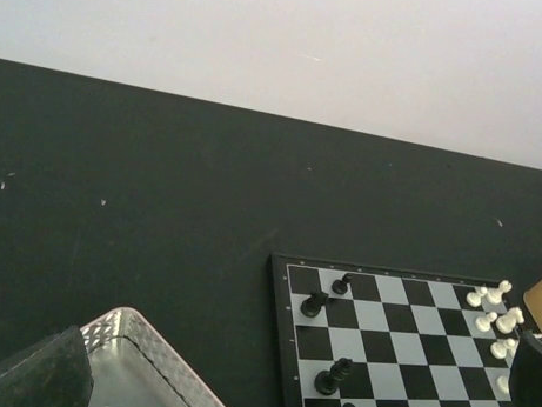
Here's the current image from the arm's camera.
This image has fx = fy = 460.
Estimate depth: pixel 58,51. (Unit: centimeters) 58 centimeters
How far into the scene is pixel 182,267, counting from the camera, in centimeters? 42 centimeters
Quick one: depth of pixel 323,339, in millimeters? 397 millimeters
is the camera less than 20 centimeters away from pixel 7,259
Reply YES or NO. NO
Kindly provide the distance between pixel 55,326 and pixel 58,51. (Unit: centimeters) 37 centimeters
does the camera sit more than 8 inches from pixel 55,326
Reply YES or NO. YES
